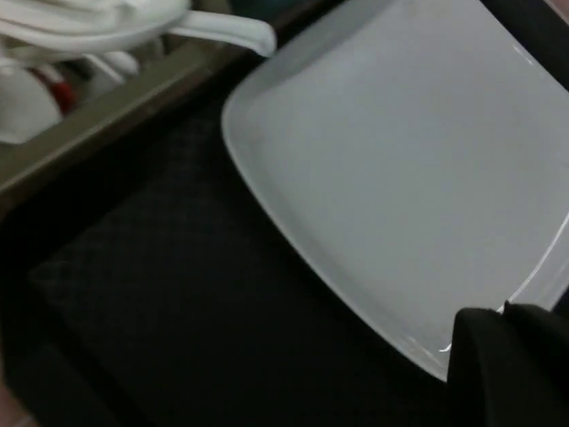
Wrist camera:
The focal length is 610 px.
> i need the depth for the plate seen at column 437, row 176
about 40.2cm
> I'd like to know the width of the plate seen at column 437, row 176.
about 23.7cm
